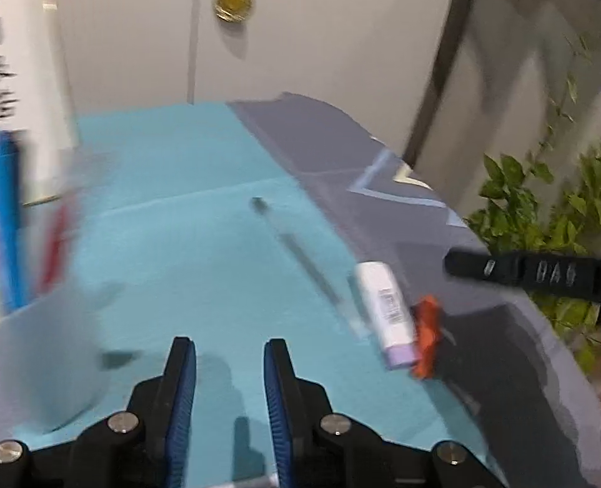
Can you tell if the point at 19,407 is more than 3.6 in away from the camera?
yes
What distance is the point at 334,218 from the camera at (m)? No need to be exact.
Roughly 0.33 m from the viewpoint.
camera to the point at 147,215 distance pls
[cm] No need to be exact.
28 cm or so.
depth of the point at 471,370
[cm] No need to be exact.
24 cm.
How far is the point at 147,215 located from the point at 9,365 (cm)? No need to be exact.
Somewhere around 19 cm.
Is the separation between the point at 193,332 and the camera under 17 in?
yes
